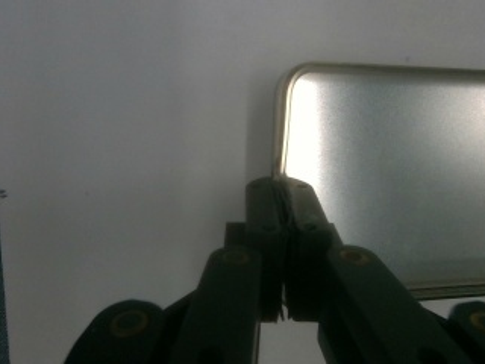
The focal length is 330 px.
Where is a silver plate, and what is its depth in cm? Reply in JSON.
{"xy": [417, 144], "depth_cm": 10.3}
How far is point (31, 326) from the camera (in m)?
0.12
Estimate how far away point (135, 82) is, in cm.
11.3
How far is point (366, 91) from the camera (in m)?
0.10
